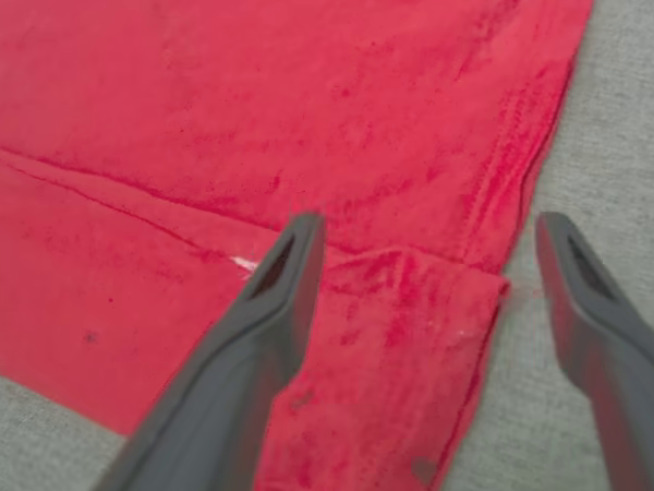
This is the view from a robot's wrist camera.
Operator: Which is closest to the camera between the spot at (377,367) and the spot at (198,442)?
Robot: The spot at (198,442).
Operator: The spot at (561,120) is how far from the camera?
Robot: Approximately 0.176 meters.
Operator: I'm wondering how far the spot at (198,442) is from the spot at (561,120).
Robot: Approximately 0.160 meters.
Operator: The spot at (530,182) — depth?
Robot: Approximately 0.169 meters.
